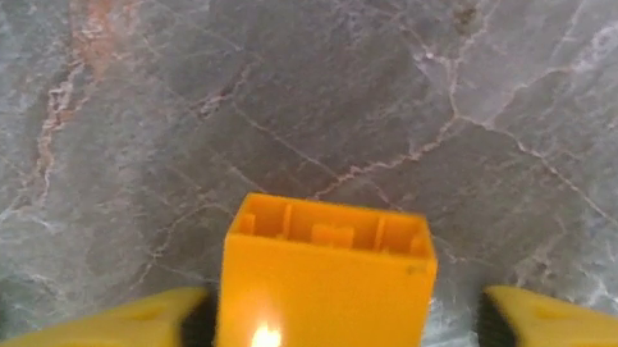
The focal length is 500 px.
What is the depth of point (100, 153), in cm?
8.6
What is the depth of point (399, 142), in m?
0.08
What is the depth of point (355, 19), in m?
0.08
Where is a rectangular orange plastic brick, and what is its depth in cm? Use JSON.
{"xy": [326, 292], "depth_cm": 7.0}
